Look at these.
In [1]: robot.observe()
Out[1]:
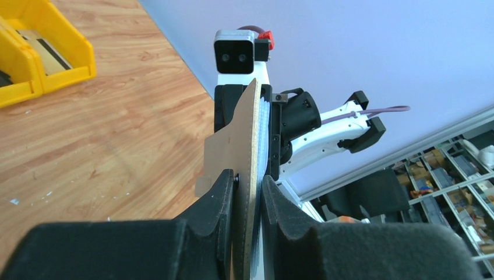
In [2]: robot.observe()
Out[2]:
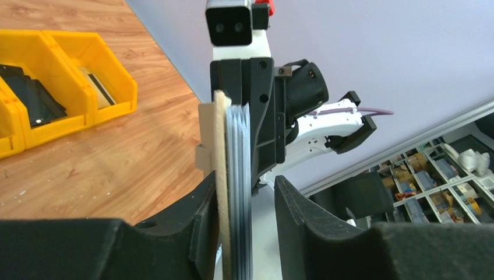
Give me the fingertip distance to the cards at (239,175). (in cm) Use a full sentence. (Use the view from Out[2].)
From the end effector fingertips to the cards at (239,175) it is 4 cm.
